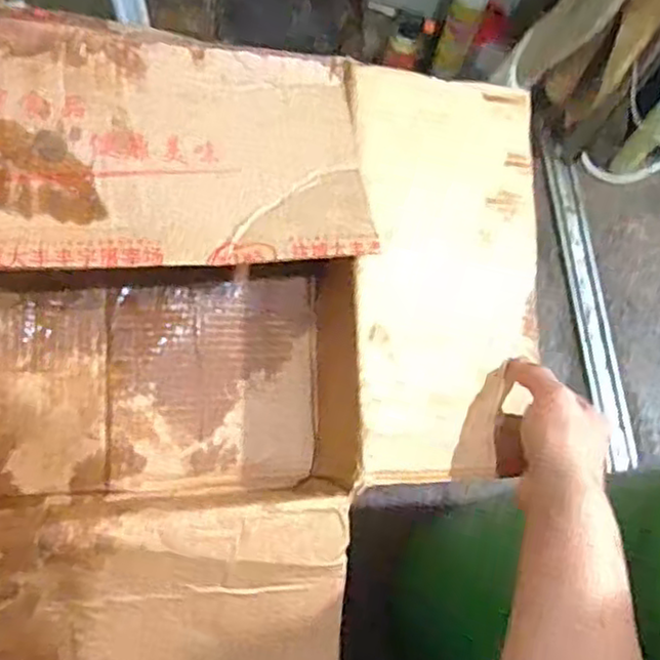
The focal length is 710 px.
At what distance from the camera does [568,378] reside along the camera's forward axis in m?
1.53

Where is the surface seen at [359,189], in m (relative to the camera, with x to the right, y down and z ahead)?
(0.020, -0.099, 0.500)

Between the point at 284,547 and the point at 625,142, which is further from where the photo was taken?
the point at 625,142

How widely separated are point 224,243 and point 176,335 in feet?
0.39

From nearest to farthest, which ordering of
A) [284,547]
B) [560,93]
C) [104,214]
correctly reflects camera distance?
[104,214] < [284,547] < [560,93]

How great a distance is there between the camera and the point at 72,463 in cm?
51.2

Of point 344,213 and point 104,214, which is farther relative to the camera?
point 344,213

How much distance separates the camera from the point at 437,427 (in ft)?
1.70

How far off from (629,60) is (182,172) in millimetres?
1141

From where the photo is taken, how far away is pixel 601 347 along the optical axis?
1532mm

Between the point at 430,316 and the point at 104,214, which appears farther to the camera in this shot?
the point at 430,316

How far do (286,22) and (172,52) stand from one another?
3.948ft

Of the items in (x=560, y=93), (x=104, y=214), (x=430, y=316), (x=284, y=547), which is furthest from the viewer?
(x=560, y=93)

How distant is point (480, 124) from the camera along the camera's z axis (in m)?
0.57

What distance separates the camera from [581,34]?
1.36 metres

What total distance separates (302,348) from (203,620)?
0.713ft

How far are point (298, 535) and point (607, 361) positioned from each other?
1.21 m

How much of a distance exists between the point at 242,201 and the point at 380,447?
0.19 metres

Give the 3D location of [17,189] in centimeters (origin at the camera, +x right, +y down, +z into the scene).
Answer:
(-18.5, -8.4, 41.6)

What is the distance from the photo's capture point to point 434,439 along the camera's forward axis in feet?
1.68

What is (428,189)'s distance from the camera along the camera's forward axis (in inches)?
21.35

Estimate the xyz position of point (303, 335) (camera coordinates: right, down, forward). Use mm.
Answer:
(-21, 5, 577)

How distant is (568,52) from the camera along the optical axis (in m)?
1.41
